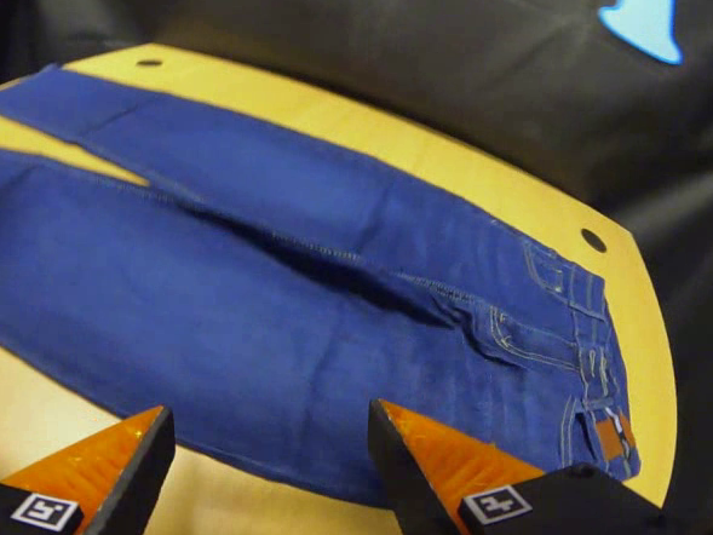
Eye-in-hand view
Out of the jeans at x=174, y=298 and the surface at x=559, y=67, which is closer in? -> jeans at x=174, y=298
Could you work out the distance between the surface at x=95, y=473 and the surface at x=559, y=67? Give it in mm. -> 731
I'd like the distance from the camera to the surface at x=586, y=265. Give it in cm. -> 47
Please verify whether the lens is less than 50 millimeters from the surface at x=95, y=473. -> no
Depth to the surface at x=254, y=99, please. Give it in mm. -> 532
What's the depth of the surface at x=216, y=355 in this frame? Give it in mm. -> 228
